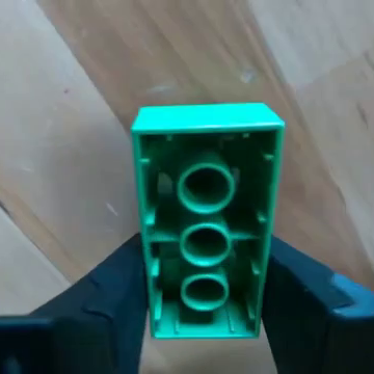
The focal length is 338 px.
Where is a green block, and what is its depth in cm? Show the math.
Location: (207, 217)
Edges: (139, 222), (273, 220)
Apparent size = √((273 - 139)² + (222 - 220)²) = 134 px
Real size ≈ 3.1 cm
Distance = focal length · real size / apparent size = 338 · 3.1 / 134 = 7.8 cm
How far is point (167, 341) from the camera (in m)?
0.13
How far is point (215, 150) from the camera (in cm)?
7.9
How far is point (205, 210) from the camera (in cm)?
7.7
